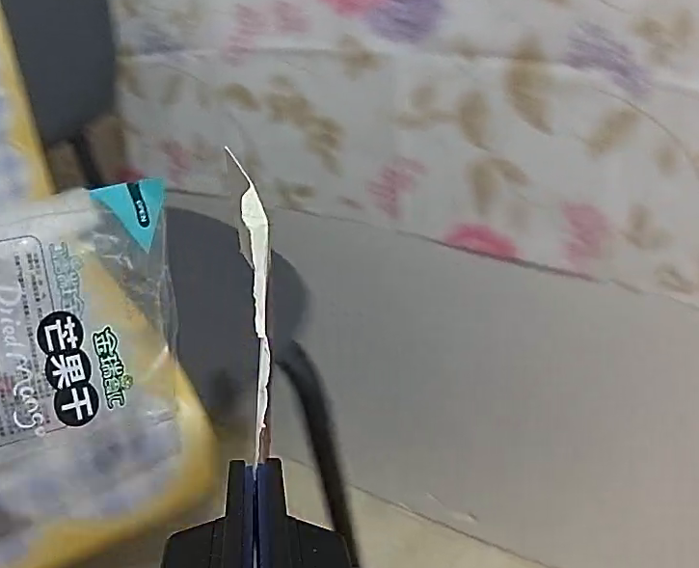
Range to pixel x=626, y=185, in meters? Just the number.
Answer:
0.462
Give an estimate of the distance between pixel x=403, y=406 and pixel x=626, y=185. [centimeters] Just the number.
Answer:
37.8
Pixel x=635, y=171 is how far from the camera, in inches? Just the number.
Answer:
17.8
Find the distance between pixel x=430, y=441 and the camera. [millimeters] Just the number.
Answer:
708
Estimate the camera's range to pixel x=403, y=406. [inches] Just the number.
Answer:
27.9
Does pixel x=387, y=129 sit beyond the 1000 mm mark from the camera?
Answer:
No
